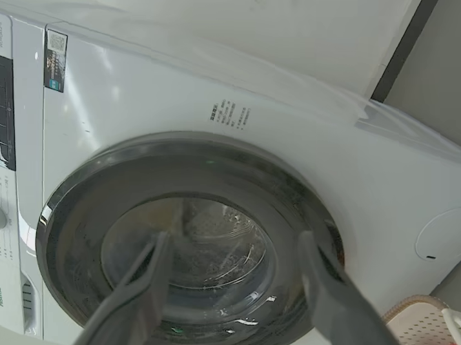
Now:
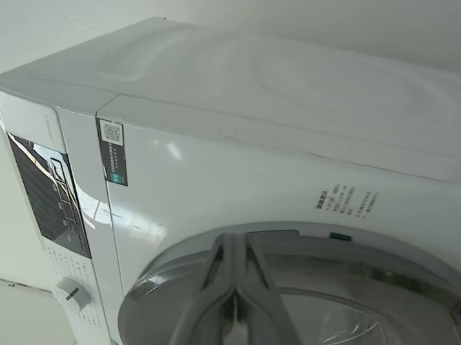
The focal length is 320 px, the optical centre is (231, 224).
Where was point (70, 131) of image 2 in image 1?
[19, 39]
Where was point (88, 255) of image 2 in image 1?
[12, 166]
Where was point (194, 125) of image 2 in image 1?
[123, 46]
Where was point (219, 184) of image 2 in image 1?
[139, 94]
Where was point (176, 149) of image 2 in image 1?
[108, 61]
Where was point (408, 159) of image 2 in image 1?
[270, 93]
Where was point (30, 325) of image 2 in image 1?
out of view
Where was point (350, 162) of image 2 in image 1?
[232, 85]
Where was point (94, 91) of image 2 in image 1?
[42, 16]
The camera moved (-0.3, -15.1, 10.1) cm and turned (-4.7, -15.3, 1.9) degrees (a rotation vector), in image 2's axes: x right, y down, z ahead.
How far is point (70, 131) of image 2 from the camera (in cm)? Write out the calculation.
Same point in image 1: (19, 39)
Lens distortion: too large to triangulate
Depth ≈ 29.0 cm
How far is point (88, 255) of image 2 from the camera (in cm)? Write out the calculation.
Same point in image 1: (12, 166)
Lens distortion: small
Without the rotation = (12, 166) rotated by (4.7, 15.3, -1.9) degrees = (116, 153)
Parallax in y = 153 − 255 = -102 px
Pixels from centre = 153 − 224 = -71 px
Depth = (focal length × move down − pixels from centre × move ahead) ÷ parallax = (320 × (-15.1) − (-71) × 10.1) ÷ (-102) = (-4832 − (-717.1)) ÷ (-102) = -4114.9 ÷ (-102) = 40.3 cm
